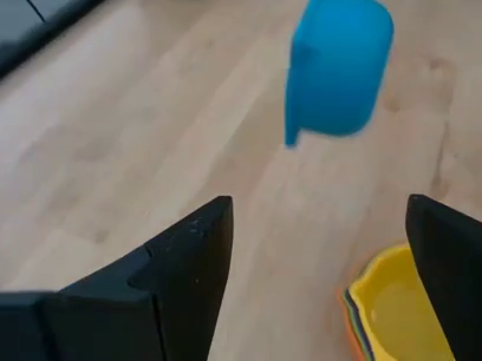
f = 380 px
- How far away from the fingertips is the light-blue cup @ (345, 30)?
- About 7.6cm straight-line.
